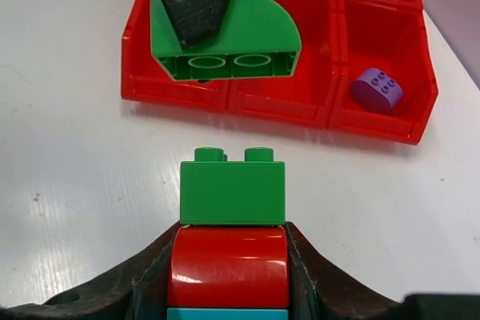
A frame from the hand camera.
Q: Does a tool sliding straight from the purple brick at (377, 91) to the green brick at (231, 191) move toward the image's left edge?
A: yes
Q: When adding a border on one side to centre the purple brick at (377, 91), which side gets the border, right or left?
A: right
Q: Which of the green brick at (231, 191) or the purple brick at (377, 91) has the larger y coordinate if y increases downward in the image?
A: the green brick
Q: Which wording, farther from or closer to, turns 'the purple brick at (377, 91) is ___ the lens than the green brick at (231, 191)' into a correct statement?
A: farther from
